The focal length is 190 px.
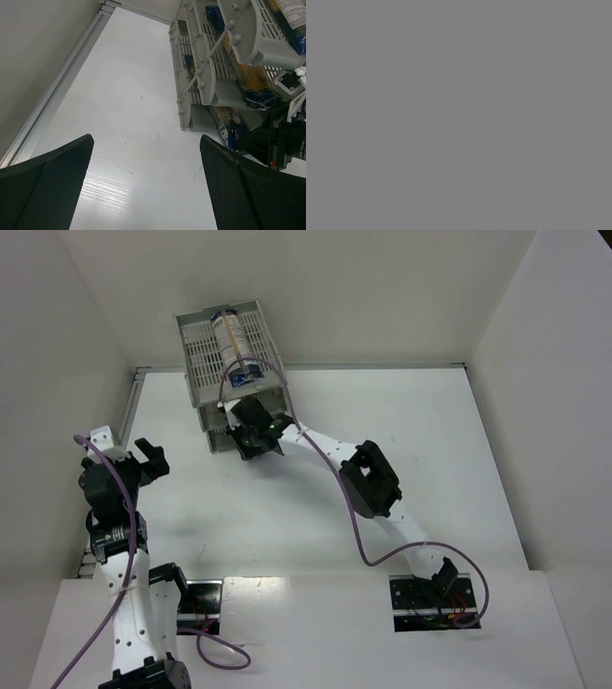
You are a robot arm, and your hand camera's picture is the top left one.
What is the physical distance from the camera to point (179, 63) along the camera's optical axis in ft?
1.495

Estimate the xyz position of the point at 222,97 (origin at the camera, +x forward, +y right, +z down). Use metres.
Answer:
(0.315, 0.117, -0.032)

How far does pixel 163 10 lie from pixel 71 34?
28.1 centimetres

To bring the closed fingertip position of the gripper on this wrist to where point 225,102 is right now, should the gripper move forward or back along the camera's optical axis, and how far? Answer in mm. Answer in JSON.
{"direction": "forward", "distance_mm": 164}

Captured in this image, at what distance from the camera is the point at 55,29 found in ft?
1.303

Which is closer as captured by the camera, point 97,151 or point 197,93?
point 97,151

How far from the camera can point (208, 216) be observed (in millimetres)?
346

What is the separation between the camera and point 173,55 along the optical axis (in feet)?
1.652

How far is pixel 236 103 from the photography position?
320 mm

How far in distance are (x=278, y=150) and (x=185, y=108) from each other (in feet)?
0.596

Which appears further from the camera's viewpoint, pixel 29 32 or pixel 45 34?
pixel 45 34

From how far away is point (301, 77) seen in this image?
9.53 inches

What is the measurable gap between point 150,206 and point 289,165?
343 millimetres

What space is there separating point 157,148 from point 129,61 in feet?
0.756

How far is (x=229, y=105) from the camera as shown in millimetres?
317

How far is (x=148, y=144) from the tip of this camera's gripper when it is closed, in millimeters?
236

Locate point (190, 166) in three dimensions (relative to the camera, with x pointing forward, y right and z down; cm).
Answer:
(38.2, 7.5, 10.1)

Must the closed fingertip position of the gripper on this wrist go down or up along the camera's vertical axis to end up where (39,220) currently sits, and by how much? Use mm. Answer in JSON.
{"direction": "down", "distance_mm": 31}

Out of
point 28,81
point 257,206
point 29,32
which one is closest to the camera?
point 257,206

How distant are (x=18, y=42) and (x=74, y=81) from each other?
0.123m

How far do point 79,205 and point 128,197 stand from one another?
0.263 feet

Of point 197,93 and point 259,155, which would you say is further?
point 197,93

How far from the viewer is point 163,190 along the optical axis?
34.9 cm

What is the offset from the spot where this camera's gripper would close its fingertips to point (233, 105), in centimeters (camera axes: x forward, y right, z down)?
(17.0, 14.3, -3.6)

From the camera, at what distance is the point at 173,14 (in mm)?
567

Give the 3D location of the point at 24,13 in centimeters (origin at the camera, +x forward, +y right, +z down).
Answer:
(30.2, -20.8, -16.7)

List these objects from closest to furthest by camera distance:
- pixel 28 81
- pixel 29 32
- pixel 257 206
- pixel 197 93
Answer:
pixel 257 206
pixel 29 32
pixel 28 81
pixel 197 93
